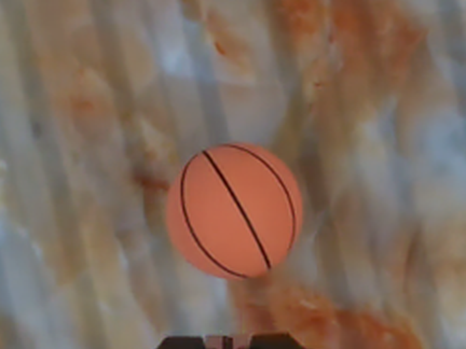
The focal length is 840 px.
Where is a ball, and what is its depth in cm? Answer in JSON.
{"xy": [233, 206], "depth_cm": 35.0}
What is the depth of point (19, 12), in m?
0.396
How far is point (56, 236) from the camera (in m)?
0.404
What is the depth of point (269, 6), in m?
0.397
